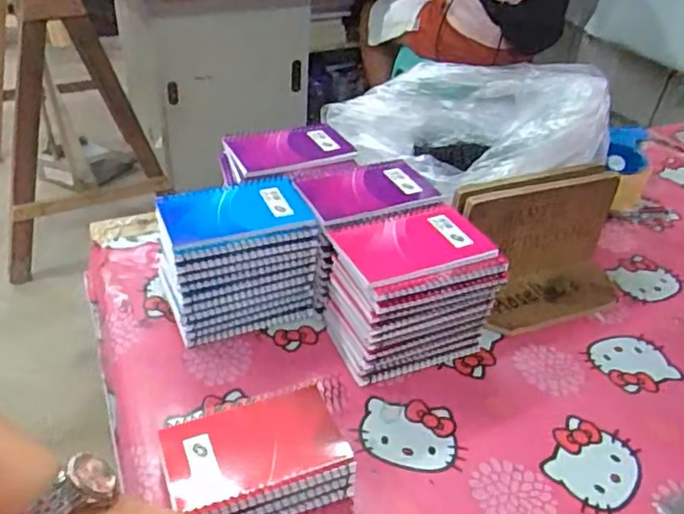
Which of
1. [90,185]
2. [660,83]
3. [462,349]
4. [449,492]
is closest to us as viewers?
[449,492]

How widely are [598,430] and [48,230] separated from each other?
151.8 cm

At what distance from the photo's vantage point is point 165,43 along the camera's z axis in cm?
181.4

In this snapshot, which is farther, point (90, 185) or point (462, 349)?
point (90, 185)

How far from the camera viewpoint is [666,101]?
1898mm

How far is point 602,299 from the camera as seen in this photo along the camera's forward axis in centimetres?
68.5

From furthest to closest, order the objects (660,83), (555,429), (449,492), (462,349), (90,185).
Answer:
(660,83) > (90,185) > (462,349) > (555,429) > (449,492)

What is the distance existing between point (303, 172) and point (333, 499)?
1.085 feet

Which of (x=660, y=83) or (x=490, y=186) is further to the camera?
(x=660, y=83)

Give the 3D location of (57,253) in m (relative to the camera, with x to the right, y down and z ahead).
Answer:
(-0.762, -0.010, 1.673)

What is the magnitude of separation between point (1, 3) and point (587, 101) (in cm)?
198.8

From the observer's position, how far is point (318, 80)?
2.01 m

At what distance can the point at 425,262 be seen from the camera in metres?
0.54

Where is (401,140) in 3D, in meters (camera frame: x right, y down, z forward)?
(0.073, -0.141, 0.759)

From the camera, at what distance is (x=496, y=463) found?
51.5 centimetres

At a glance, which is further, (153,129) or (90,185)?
(153,129)

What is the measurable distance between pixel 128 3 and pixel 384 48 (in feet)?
2.44

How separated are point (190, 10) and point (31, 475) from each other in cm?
166.8

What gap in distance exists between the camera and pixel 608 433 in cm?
54.4

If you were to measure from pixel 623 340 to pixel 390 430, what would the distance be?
0.895 ft

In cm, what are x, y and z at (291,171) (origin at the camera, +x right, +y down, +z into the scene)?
(-5.2, -8.9, 65.2)

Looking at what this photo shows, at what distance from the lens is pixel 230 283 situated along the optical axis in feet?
1.89

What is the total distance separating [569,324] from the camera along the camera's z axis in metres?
0.65
